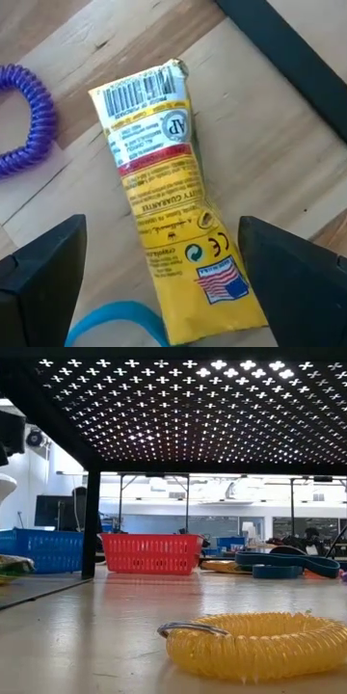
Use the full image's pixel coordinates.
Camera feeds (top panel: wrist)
Query: Operator question: how far should I jog the arm left/right and up/down to center on the yellow crayon box near (166, 197) (millimetres)?
Result: right by 1, up by 12
